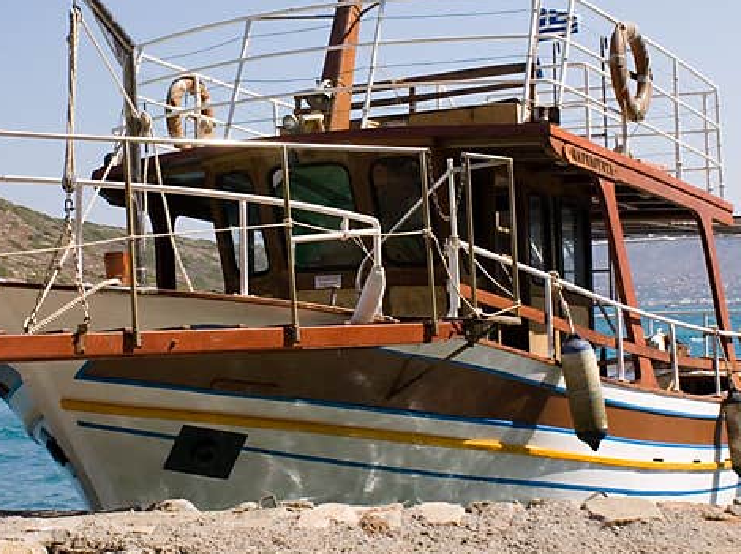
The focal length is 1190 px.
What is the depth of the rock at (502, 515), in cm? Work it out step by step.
Edges: (472, 518), (526, 515)
Real size ~ 29.6 cm
Apparent size = sqrt((526 - 472)**2 + (518 - 515)**2) = 54 px
Depth = focal length * real size / apparent size = 1190 * 29.6 / 54 = 652.3 cm
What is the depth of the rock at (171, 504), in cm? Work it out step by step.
Edges: (150, 507), (199, 507)
Real size ~ 30.7 cm
Apparent size = 199 - 150 = 49 px
Depth = focal length * real size / apparent size = 1190 * 30.7 / 49 = 745.6 cm
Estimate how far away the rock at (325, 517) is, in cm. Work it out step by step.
Edges: (296, 518), (361, 514)
Real size ~ 36.0 cm
Apparent size = sqrt((361 - 296)**2 + (518 - 514)**2) = 65 px
Depth = focal length * real size / apparent size = 1190 * 36.0 / 65 = 659.1 cm
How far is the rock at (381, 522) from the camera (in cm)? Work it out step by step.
Edges: (359, 520), (403, 520)
Real size ~ 23.7 cm
Apparent size = 403 - 359 = 44 px
Depth = focal length * real size / apparent size = 1190 * 23.7 / 44 = 641.0 cm
